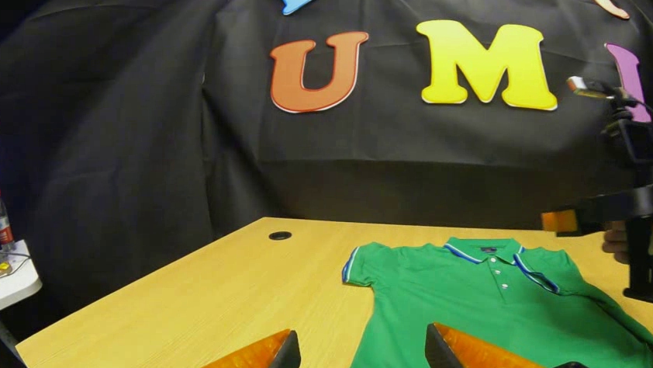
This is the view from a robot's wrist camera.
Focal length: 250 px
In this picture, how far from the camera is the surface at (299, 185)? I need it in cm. ~66.6 cm
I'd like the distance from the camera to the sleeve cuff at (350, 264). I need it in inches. ~14.4 in
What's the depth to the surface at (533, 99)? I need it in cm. ~39.3 cm
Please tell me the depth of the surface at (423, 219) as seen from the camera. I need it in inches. ~21.4 in
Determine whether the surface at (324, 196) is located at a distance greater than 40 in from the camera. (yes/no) No
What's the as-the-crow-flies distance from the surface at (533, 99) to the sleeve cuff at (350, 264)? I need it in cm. ~56.9 cm
